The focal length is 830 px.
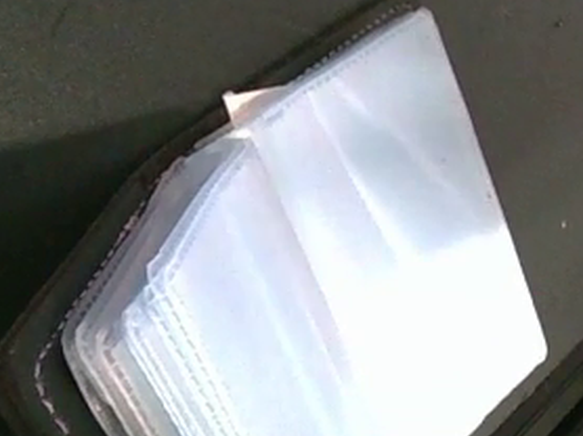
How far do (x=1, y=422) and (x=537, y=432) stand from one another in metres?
0.170

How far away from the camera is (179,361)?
100mm

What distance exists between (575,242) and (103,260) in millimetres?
186

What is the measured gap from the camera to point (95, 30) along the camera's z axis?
0.467 ft

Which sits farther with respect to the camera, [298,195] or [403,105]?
[403,105]

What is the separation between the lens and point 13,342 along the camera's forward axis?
91 millimetres

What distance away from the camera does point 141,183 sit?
5.54 inches

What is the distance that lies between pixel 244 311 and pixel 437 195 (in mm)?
84

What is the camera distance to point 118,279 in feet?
0.336

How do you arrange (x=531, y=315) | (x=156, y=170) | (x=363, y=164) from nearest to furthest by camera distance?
1. (x=156, y=170)
2. (x=363, y=164)
3. (x=531, y=315)

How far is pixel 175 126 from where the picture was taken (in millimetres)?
153

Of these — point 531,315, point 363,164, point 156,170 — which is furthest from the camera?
point 531,315

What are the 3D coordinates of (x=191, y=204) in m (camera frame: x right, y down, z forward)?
(-0.015, -0.002, 0.120)

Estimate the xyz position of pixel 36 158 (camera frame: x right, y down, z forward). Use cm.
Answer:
(-4.2, -1.0, 13.3)

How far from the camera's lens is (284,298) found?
135 mm

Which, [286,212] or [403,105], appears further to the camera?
[403,105]

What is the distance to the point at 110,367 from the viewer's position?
0.093 m

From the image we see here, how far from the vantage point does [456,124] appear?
197mm

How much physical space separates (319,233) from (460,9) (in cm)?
8.7

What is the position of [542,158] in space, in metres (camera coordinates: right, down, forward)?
(0.072, -0.017, 0.245)

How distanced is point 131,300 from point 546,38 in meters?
0.189
